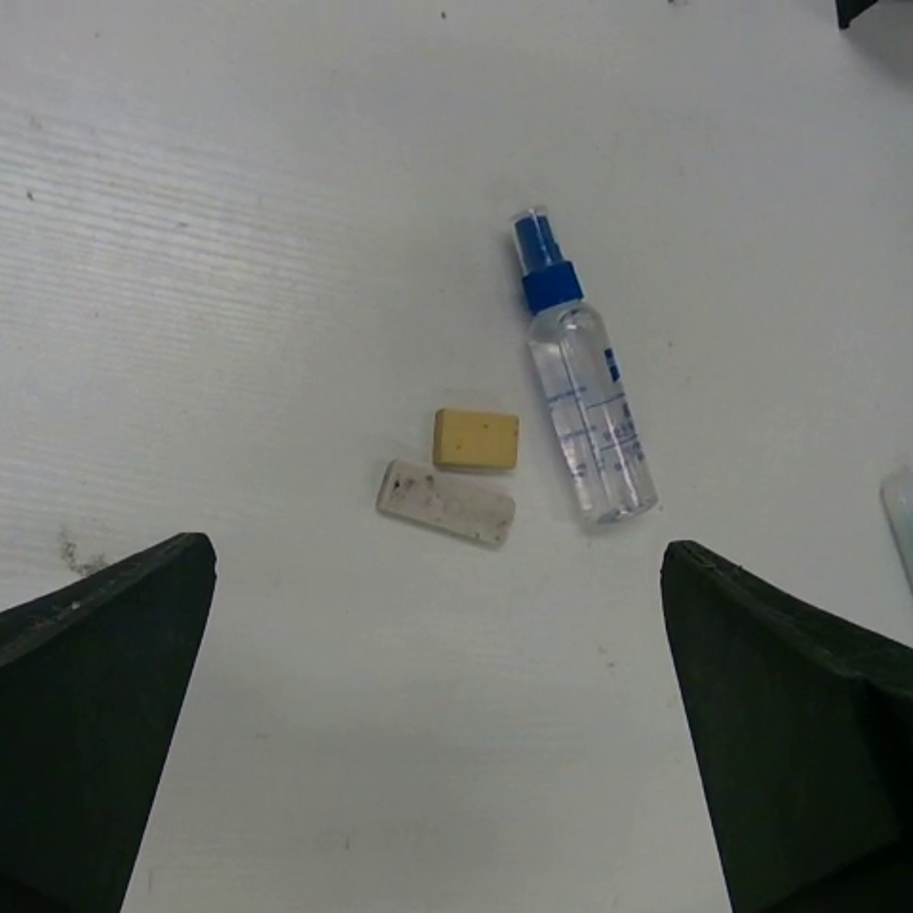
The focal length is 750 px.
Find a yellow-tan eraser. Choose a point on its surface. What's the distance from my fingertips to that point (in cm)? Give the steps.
Where the fingertips would meet: pixel (432, 553), depth ≈ 14.9 cm
Yellow-tan eraser: pixel (470, 438), depth ≈ 29.7 cm
Ahead = object depth - fingertip depth = 29.7 - 14.9 = 14.8 cm
Right of the fingertips ≈ 1.0 cm
Down from the fingertips ≈ -2.9 cm
Total distance = sqrt(ahead^2 + right^2 + down^2) = sqrt(14.8^2 + 1.0^2 + (-2.9)^2) = 15.1 cm
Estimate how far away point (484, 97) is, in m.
0.31
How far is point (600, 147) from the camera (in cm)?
32.9
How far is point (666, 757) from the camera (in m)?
0.34
